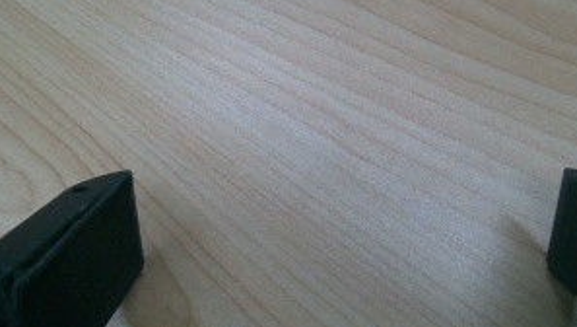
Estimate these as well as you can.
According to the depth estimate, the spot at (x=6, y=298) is 52 millimetres from the camera.
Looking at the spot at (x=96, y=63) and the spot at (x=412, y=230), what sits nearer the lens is the spot at (x=412, y=230).
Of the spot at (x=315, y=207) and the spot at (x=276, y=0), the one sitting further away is the spot at (x=276, y=0).
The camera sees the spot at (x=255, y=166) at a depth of 108 millimetres.
